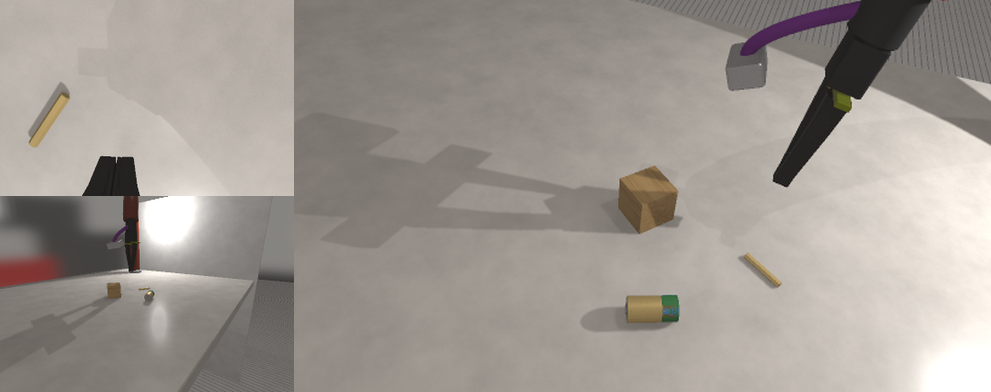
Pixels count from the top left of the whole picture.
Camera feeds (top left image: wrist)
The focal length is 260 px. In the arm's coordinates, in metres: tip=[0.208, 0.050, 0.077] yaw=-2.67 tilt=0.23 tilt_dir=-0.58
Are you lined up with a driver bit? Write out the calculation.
Driver bit: at (49, 119)
Going straight down, the gripper lands at: (139, 118)
Error right in the image: about -0.063 m
Error up in the image: about -0.003 m
Image right, in the arm's axes = (cos(yaw), sin(yaw)) = (cos(-2.67), sin(-2.67)) = (-0.891, -0.454)
Image up, in the arm's axes = (-sin(yaw), cos(yaw)) = (0.454, -0.891)
Move = error right * image right + error up * image up = -0.063 * (-0.891, -0.454) + (-0.003) * (0.454, -0.891) = (0.055, 0.031) m
Target = tip + move = (0.208, 0.050) + (0.055, 0.031) = (0.263, 0.081) m
Distance to move = sqrt(0.055^2 + 0.031^2) = 0.063 m
Lined up (within 0.02 m)? 0.063 >= 0.02, so no
